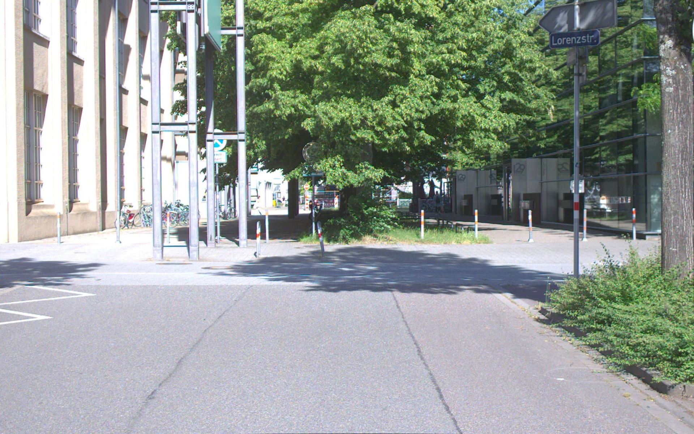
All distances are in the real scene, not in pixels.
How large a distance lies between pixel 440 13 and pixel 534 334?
2096 centimetres

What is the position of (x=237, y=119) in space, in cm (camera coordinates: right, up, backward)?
(-323, 277, -3720)

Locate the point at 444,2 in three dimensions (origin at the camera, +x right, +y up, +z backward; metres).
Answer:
(2.65, 5.56, -32.99)

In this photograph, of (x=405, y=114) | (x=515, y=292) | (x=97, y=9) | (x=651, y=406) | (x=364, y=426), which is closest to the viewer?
(x=364, y=426)

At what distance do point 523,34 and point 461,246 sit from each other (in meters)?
7.47

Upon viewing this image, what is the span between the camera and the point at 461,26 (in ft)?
109

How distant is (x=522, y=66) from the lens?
122 ft

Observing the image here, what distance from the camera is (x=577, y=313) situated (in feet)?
41.8

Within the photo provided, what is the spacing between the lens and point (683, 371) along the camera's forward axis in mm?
9342

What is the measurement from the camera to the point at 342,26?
102ft

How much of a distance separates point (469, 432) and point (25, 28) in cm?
3010

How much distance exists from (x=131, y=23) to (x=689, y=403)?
53.1m

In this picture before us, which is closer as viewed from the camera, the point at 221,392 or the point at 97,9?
the point at 221,392

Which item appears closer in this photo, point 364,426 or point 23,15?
point 364,426

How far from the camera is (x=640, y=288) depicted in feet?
38.7

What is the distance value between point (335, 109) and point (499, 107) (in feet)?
22.6

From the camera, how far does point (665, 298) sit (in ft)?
37.8

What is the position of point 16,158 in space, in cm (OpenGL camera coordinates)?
(-939, 155, -3537)

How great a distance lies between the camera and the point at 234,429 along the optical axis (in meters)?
7.92

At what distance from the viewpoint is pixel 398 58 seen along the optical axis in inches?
1225

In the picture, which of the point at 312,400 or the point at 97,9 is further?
the point at 97,9

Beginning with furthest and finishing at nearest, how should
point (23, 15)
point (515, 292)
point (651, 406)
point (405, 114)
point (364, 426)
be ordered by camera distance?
point (23, 15)
point (405, 114)
point (515, 292)
point (651, 406)
point (364, 426)

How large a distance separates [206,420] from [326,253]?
71.0ft
